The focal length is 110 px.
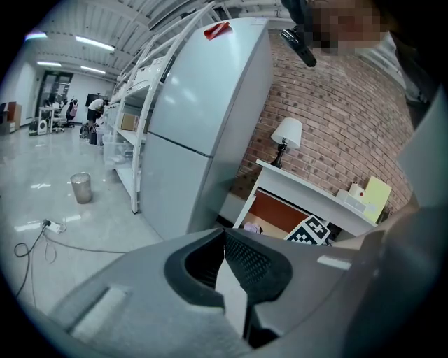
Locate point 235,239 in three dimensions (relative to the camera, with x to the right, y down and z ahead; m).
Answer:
(0.010, 0.056, 0.087)

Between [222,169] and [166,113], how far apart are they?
0.433m

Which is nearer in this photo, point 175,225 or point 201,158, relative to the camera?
point 201,158

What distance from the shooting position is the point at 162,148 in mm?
491

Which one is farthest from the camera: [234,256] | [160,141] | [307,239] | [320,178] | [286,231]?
[320,178]

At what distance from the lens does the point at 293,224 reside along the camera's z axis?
365mm

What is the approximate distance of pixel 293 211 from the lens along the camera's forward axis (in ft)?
1.150

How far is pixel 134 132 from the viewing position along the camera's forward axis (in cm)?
81.6

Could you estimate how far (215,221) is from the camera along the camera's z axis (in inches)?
41.52

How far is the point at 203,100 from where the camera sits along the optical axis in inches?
14.49

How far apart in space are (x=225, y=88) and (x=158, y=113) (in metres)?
0.411

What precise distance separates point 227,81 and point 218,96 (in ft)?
0.239

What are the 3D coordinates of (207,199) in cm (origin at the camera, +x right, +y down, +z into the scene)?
(-9.2, 12.2, 57.6)

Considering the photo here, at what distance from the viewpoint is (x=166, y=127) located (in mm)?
464

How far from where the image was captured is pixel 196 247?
0.069 meters

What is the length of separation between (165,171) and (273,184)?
0.506 m

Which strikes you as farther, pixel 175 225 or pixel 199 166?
pixel 175 225
